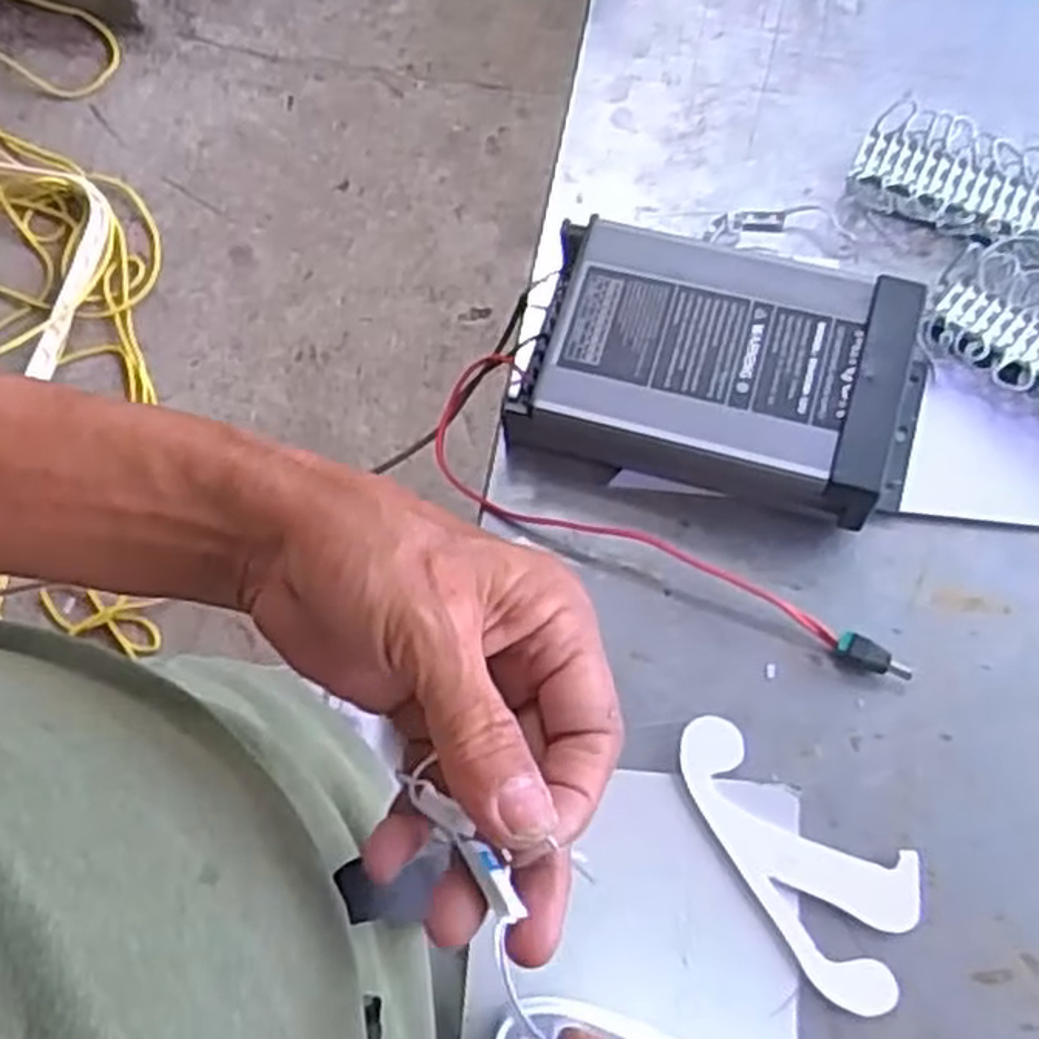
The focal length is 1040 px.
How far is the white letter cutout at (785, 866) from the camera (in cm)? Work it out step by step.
Endpoints: (699, 717), (891, 1011)
Physical span ≈ 15.3 cm
Span in pixels = √((891 − 699)² + (1011 − 717)²) = 351 px
Depth = focal length × physical span / span in pixels = 1040 × 15.3 / 351 = 45.3 cm
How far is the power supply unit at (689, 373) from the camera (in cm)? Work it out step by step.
Endpoints: (543, 321), (900, 411)
Physical span ≈ 17.9 cm
Span in pixels = √((900 − 543)² + (411 − 321)²) = 368 px
Depth = focal length × physical span / span in pixels = 1040 × 17.9 / 368 = 50.6 cm
